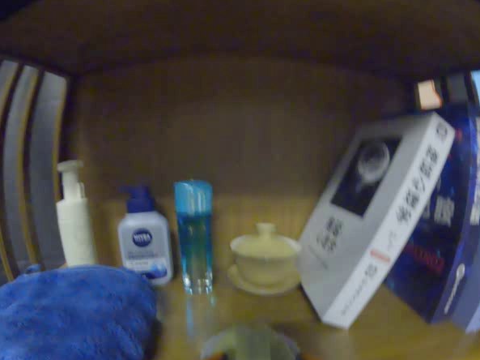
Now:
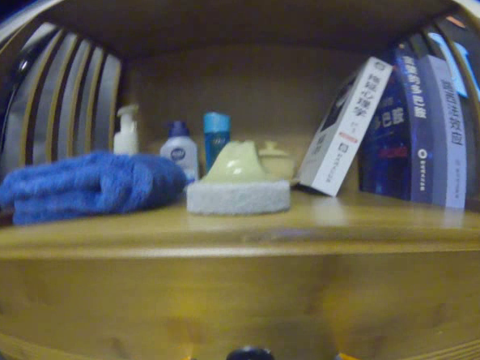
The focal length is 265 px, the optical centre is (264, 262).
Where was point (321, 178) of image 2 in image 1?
[336, 309]
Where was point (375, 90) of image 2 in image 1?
[429, 176]
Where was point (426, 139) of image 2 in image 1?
[470, 251]
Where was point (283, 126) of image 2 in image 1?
[279, 186]
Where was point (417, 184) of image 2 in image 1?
[443, 305]
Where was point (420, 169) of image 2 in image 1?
[452, 289]
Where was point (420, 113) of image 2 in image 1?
[475, 216]
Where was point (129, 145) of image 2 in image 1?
[76, 219]
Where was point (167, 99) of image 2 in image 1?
[126, 134]
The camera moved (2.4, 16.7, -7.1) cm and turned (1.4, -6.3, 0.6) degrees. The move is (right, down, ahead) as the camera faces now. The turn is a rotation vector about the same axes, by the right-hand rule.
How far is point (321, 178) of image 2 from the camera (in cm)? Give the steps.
Same point in image 1: (336, 309)
Lens distortion: too large to triangulate
Depth ~ 29.4 cm
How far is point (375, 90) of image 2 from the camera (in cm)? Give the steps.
Same point in image 1: (429, 176)
Lens distortion: too large to triangulate
Depth ~ 24.6 cm
